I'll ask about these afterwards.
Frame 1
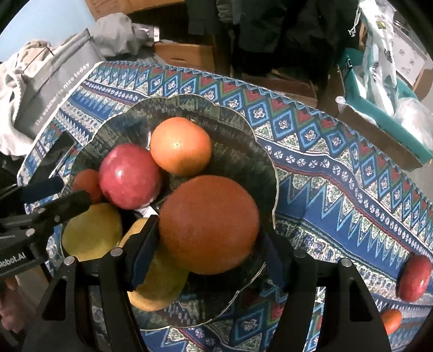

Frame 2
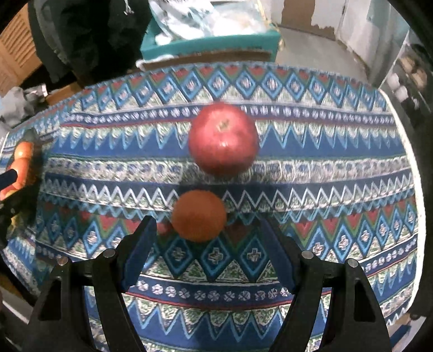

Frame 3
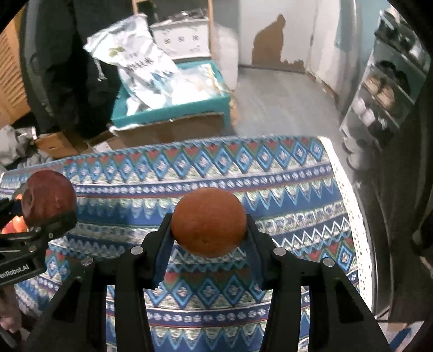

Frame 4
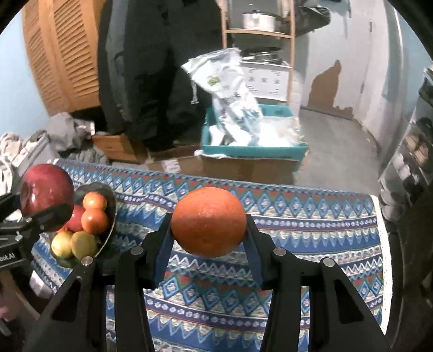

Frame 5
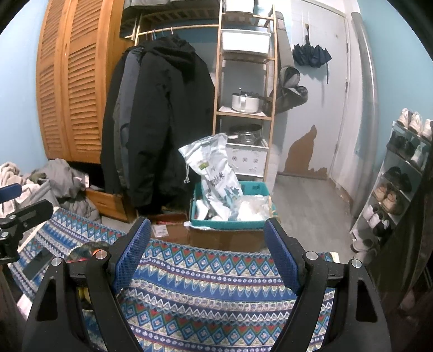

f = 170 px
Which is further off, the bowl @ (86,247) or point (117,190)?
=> Point (117,190)
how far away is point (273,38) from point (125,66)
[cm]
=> 73.1 centimeters
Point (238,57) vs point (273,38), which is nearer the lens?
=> Point (273,38)
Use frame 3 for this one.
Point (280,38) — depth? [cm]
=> 108.9 centimeters
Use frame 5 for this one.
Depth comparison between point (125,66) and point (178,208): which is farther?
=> Point (178,208)
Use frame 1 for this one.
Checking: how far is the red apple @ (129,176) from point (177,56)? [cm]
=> 74.1 centimeters
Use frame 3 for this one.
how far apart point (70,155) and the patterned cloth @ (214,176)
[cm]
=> 97.2 centimeters
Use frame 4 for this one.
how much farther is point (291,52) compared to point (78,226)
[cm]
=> 23.1 centimeters
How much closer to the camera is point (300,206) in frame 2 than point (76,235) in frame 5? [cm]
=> 29.0 centimeters
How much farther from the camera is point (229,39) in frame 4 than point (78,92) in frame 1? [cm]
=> 33.4 centimeters
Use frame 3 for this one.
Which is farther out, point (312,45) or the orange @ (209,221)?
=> Point (312,45)
